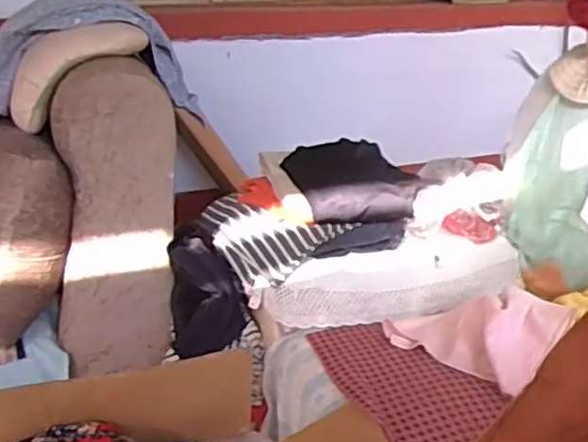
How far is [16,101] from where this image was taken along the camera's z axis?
123.2 cm

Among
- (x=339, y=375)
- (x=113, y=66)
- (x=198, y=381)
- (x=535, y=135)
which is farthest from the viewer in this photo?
(x=535, y=135)

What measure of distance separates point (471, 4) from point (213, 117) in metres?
1.023

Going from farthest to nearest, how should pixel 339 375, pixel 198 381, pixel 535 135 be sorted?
pixel 535 135 > pixel 339 375 > pixel 198 381

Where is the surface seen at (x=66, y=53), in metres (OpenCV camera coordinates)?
(-0.415, -0.302, 1.242)

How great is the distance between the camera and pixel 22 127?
4.096 feet

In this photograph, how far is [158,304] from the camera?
4.284ft

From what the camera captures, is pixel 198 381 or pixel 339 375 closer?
pixel 198 381

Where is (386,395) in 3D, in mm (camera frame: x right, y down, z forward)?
(138, 260, 979)

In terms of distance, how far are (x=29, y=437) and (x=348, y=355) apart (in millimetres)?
495

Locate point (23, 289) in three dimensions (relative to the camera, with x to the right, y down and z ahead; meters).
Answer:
(-0.492, 0.125, 1.215)

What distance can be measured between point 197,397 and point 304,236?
40.6cm

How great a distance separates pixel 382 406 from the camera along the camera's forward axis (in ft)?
3.125

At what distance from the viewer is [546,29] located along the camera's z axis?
2.532 metres

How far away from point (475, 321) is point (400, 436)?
26.7 centimetres

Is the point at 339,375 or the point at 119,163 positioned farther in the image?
the point at 119,163

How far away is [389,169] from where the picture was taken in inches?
53.22

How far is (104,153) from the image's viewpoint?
117.8 centimetres

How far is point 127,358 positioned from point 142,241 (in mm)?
240

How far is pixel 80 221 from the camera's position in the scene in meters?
1.221

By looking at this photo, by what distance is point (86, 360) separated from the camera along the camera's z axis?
1.285 meters

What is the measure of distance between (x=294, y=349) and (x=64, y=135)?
0.544 meters

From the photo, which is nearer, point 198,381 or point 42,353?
point 198,381
